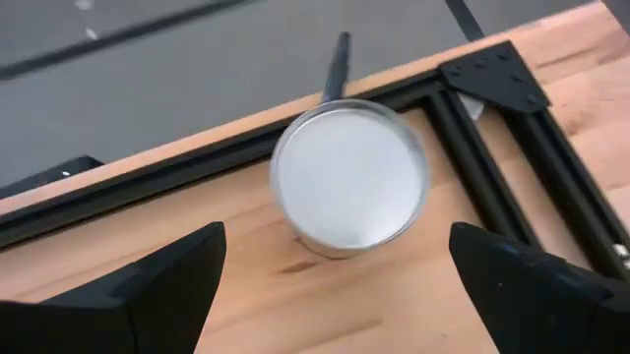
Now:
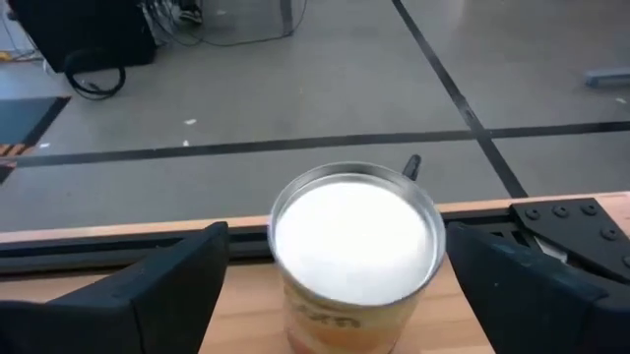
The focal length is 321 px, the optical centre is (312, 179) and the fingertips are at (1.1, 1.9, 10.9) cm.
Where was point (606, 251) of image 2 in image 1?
[515, 92]
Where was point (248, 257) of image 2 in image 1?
[218, 171]
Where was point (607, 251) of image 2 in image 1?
[516, 92]
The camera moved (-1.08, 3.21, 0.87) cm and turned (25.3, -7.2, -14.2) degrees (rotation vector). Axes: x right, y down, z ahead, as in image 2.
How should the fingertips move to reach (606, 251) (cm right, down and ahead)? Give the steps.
In image 1: (515, 92)
Lens distortion: small
With the camera's turn undone = (515, 92) rotated by (-25.3, 7.2, 14.2) degrees = (579, 298)
Shift in y = 298 - 251 = 47 px
Pixels from centre = 298 - 179 = 119 px
Depth = (focal length × move down - pixels from centre × move ahead) / shift = (321 × 3.21 - 119 × 0.87) / 47 = (1030.41 - 103.53) / 47 = 926.88 / 47 = 19.7 cm
Right of the camera ≈ 18.3 cm
Down from the camera ≈ 4.5 cm
From the fingertips = (right, down, depth) - fingertips = (18.3, 4.5, 19.7) - (1.1, 1.9, 10.9) = (17.2, 2.6, 8.8) cm
Between the fingers? no
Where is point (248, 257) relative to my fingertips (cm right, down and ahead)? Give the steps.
In image 1: (218, 171)
Lens distortion: small
With the camera's turn undone = (218, 171) rotated by (-25.3, 7.2, 14.2) degrees = (242, 298)
Shift in y = 298 - 257 = 41 px
Pixels from centre = 298 - 179 = 119 px
Depth = (focal length × move down - pixels from centre × move ahead) / shift = (321 × 3.21 - 119 × 0.87) / 41 = (1030.41 - 103.53) / 41 = 926.88 / 41 = 22.6 cm
Right of the camera = (x - centre x) × depth / focal length = (248 - 312) × 22.6 / 321 = -4.5 cm
Down from the camera = (y - centre y) × depth / focal length = (257 - 179) × 22.6 / 321 = 5.5 cm
From the fingertips = (right, down, depth) - fingertips = (-4.5, 5.5, 22.6) - (1.1, 1.9, 10.9) = (-5.6, 3.6, 11.7) cm
Between the fingers? no
